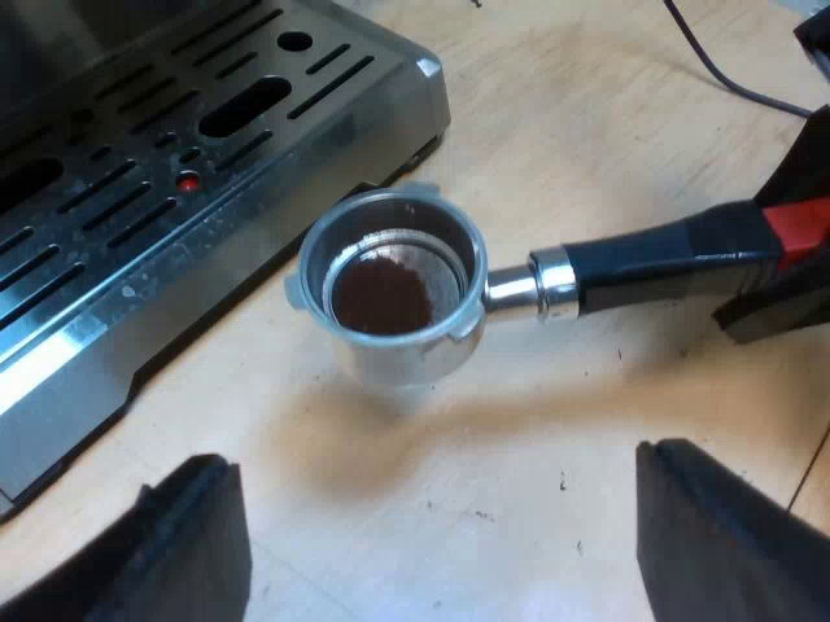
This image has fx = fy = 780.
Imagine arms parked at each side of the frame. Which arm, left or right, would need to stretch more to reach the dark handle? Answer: left
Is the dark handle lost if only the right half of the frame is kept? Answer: no
